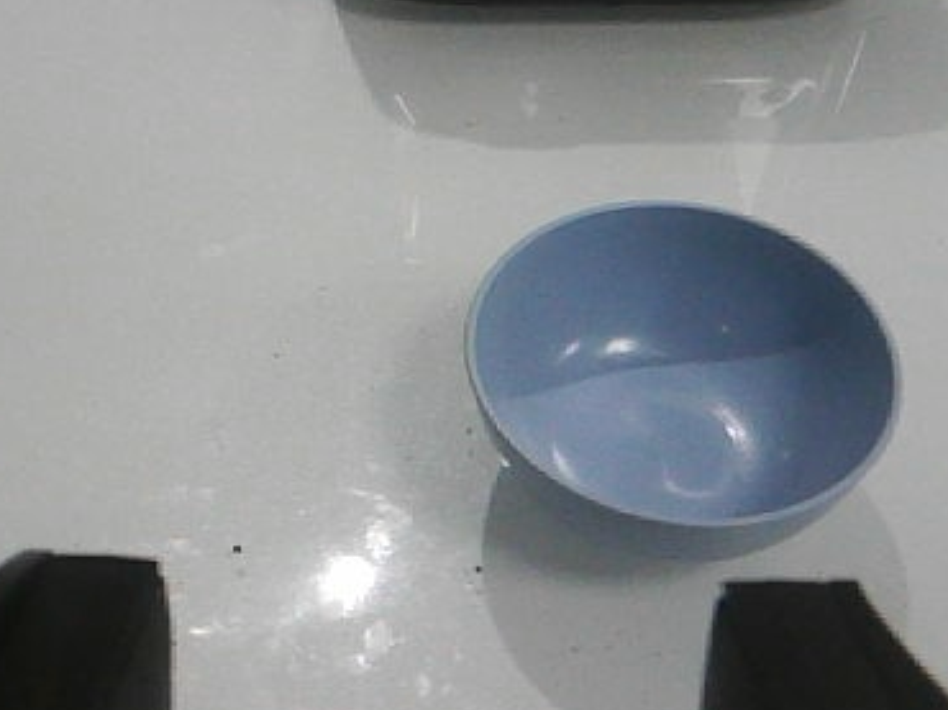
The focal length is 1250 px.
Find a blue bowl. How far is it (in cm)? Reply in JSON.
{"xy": [682, 362], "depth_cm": 45.3}
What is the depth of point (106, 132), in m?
0.544
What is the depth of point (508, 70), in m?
0.575
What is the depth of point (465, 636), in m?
0.387
